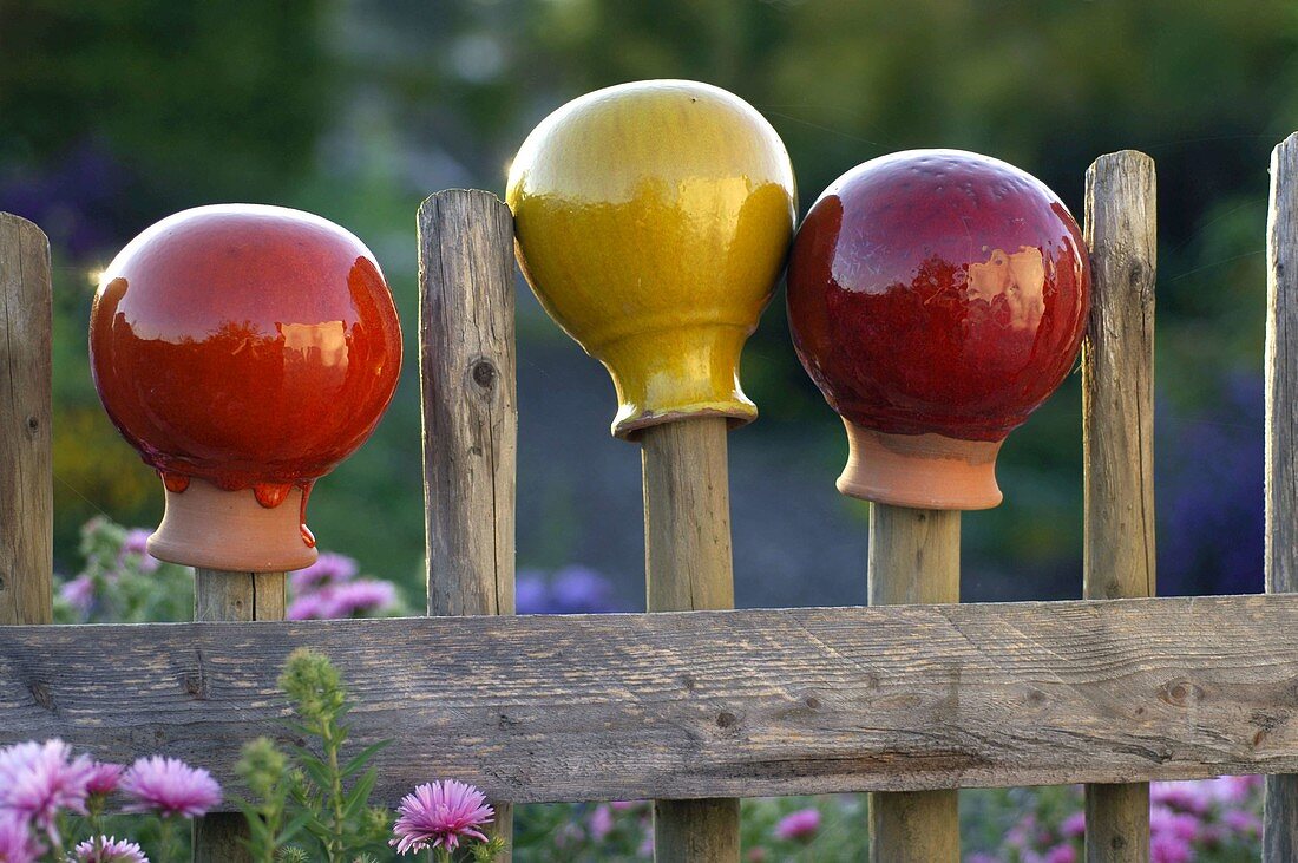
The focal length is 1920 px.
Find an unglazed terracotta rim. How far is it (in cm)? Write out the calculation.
Position in the image: (231, 531)
Opposite edges: (159, 524), (314, 548)
Apparent span = sqrt((314 - 159)^2 + (548 - 524)^2) = 157 px
Physical span ≈ 7.6 cm
Depth = focal length * physical span / apparent span = 1920 * 7.6 / 157 = 92.9 cm
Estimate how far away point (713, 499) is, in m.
0.98
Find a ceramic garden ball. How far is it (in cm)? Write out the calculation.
Position in the image: (243, 371)
Opposite edges: (233, 569), (254, 206)
Apparent span = sqrt((254 - 233)^2 + (569 - 206)^2) = 364 px
Physical span ≈ 17.4 cm
Depth = focal length * physical span / apparent span = 1920 * 17.4 / 364 = 91.8 cm
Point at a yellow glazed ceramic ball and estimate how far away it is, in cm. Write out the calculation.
Position in the image: (657, 239)
Opposite edges: (634, 83), (680, 418)
Apparent span = sqrt((680 - 634)^2 + (418 - 83)^2) = 338 px
Physical span ≈ 16.8 cm
Depth = focal length * physical span / apparent span = 1920 * 16.8 / 338 = 95.4 cm
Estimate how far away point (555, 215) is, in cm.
95.6
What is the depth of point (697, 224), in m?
0.94
